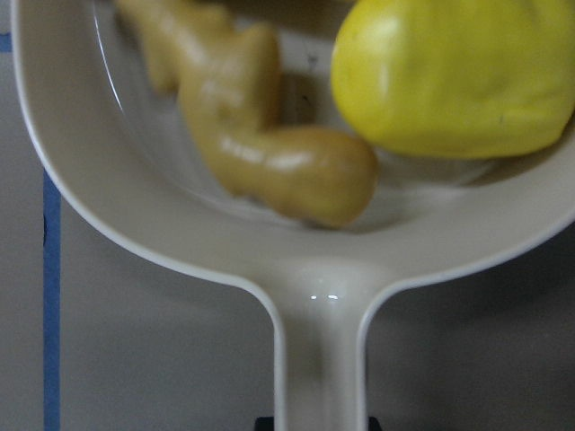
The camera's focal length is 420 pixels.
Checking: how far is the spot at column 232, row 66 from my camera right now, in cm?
15.3 cm
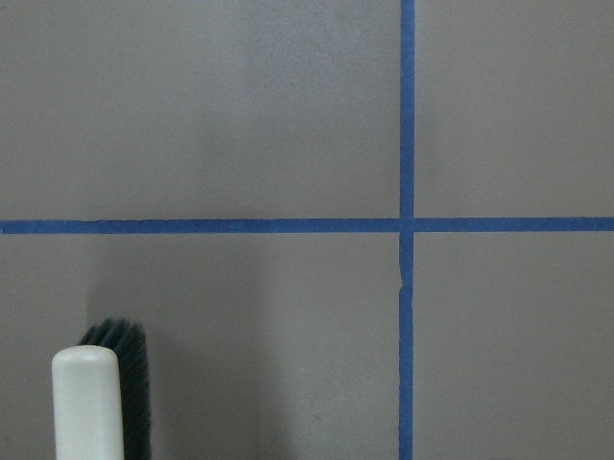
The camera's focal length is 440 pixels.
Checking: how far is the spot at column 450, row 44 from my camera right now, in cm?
30.7 cm
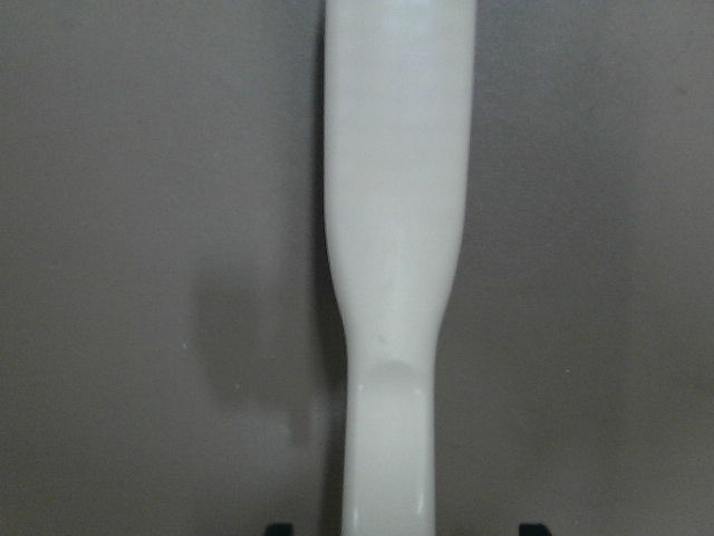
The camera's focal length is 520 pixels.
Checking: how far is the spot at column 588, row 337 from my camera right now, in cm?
19.9 cm
